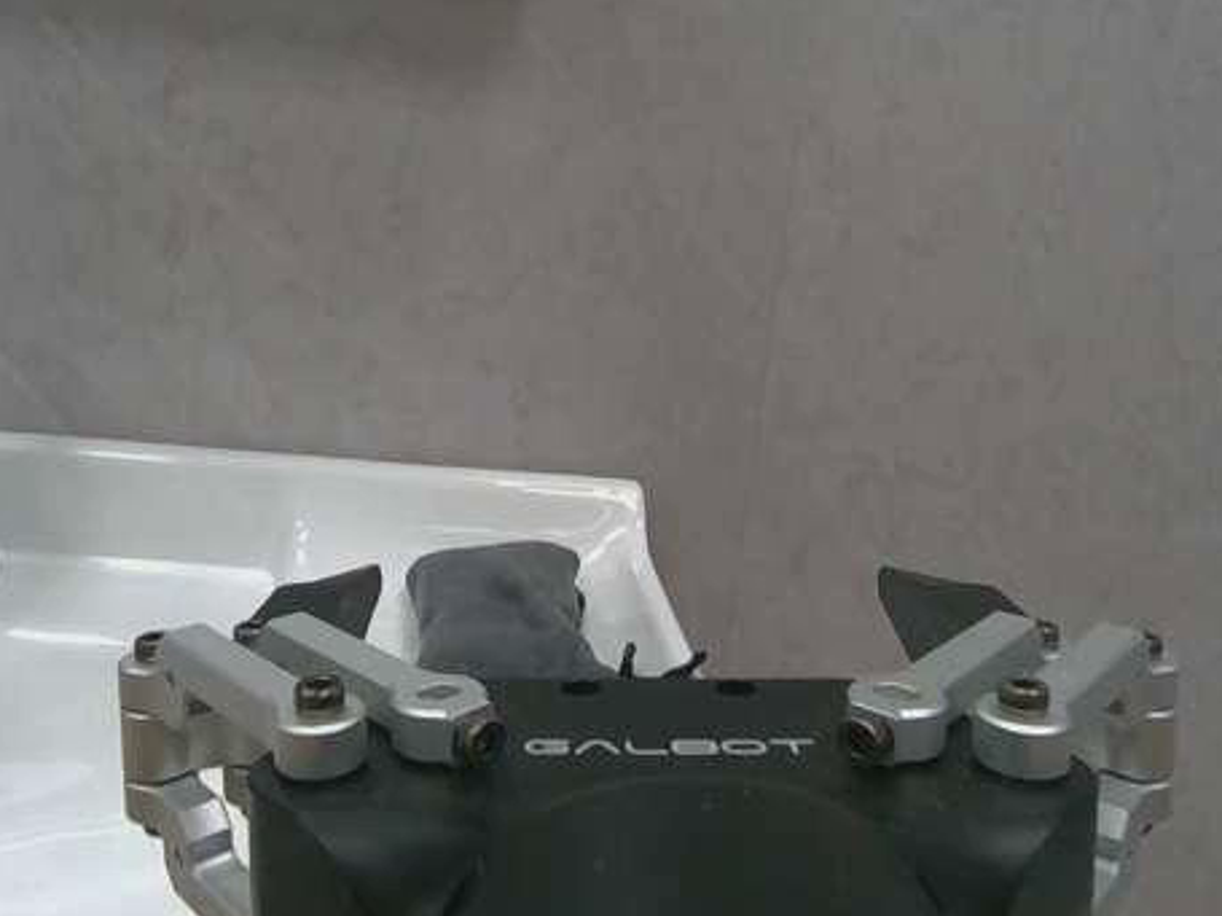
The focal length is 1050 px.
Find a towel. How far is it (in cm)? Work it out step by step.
Position in the image: (498, 611)
Edges: (412, 615), (584, 610)
Span in the image = sqrt((584 - 412)^2 + (615 - 610)^2) = 172 px
Actual span: about 9.0 cm
Depth = focal length * actual span / span in the image = 1050 * 9.0 / 172 = 54.9 cm
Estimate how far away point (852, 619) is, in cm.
74.0
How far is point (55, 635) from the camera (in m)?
0.554
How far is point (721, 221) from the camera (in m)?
0.675
